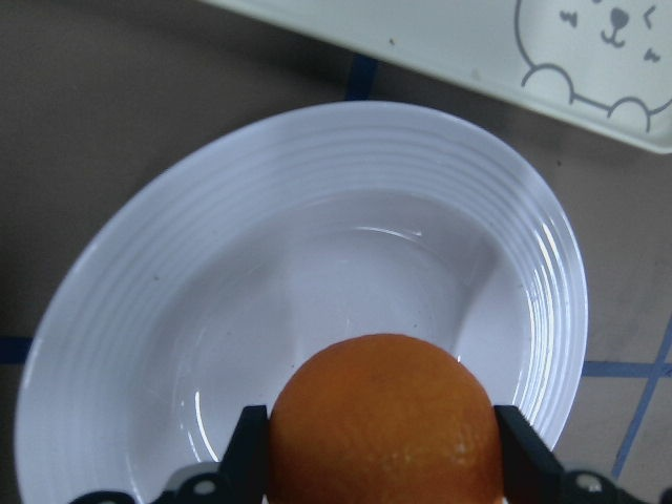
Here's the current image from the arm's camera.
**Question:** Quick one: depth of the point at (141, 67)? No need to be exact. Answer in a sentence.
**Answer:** It's 6 inches away.

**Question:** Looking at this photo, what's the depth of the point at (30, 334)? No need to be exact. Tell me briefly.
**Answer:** Approximately 6 inches.

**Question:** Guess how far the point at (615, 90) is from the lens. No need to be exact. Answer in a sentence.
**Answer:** That's 9 inches.

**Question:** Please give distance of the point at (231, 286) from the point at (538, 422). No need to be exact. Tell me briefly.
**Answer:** Around 6 inches, point to point.

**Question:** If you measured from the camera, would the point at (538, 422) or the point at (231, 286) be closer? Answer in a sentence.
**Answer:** The point at (231, 286) is nearer.

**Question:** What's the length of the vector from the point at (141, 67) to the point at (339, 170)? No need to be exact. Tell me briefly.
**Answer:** Just about 3 inches.

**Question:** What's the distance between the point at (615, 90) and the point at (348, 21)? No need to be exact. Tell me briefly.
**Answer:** Roughly 5 inches in a straight line.

